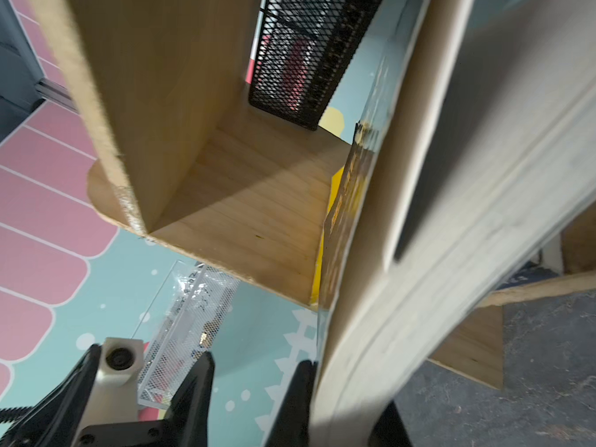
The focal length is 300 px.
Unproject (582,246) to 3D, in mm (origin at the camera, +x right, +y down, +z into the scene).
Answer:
(121, 9, 111)

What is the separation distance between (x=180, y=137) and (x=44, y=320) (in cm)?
67.4

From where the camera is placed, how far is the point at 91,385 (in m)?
0.183

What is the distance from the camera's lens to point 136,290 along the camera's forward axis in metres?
0.757

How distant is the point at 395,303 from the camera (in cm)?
6.1

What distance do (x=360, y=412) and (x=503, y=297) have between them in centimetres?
12.0

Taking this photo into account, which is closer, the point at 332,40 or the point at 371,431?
the point at 371,431

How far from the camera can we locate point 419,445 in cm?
41.9

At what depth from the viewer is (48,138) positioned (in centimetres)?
81.8

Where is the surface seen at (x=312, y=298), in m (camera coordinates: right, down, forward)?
(0.017, 0.069, 0.296)

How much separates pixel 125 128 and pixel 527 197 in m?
0.172

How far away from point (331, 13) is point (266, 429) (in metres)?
0.794

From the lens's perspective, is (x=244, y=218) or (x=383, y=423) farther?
(x=244, y=218)

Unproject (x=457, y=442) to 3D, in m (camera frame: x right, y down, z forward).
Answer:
(0.204, 0.261, 0.361)

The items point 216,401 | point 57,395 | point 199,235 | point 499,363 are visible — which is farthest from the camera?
point 216,401

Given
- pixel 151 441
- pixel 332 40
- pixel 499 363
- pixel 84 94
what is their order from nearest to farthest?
1. pixel 84 94
2. pixel 151 441
3. pixel 332 40
4. pixel 499 363

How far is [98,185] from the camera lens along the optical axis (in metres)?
0.277

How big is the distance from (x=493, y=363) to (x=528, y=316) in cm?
6.9

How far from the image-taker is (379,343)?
64 mm

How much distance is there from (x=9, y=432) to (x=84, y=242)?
0.653 m

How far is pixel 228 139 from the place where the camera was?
32.6 cm

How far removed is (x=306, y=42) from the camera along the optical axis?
0.871 ft

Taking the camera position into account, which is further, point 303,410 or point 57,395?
point 57,395
